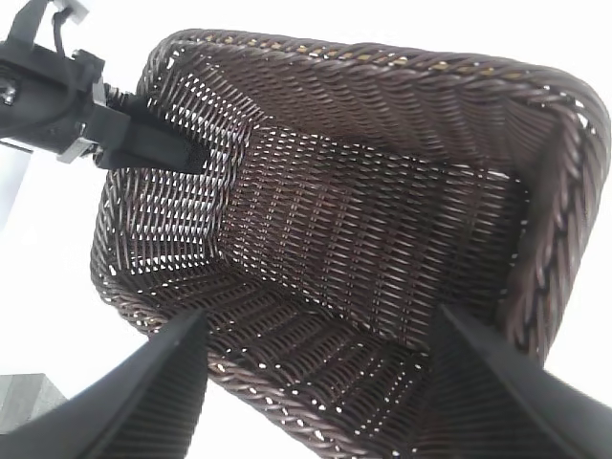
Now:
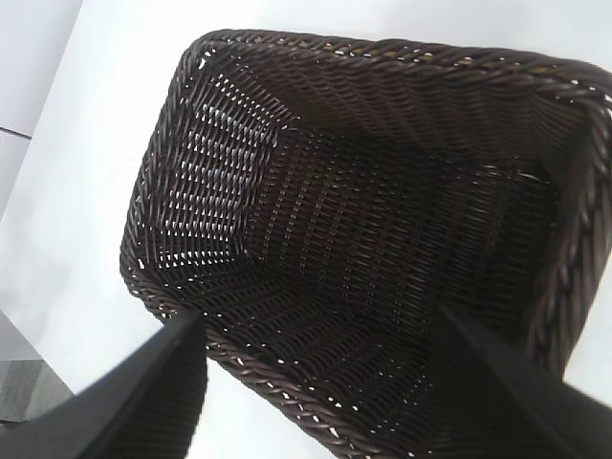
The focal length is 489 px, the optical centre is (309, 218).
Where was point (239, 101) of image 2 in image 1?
[210, 101]
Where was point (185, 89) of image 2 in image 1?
[154, 89]
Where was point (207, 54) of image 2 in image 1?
[176, 53]
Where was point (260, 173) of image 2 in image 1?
[233, 173]
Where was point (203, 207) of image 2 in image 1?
[175, 210]
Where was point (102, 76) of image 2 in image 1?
hidden
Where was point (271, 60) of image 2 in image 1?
[243, 61]
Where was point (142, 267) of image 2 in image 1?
[113, 273]
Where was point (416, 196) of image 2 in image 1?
[391, 195]
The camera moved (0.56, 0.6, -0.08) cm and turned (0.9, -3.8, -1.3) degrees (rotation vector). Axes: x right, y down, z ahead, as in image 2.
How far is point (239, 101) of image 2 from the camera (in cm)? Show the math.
Match in image 1: (210, 101)
Lens distortion: small
With the camera's turn undone = (210, 101) rotated by (-0.9, 3.8, 1.3) degrees = (246, 109)
Shift in y = 109 - 101 = 8 px, too small to triangulate
Depth by eye ≈ 37.9 cm
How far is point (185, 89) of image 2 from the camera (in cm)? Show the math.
Match in image 1: (154, 89)
Lens distortion: small
With the camera's turn undone = (154, 89) rotated by (-0.9, 3.8, 1.3) degrees = (192, 96)
Shift in x = 192 - 185 = 7 px, too small to triangulate
Depth by eye ≈ 35.3 cm
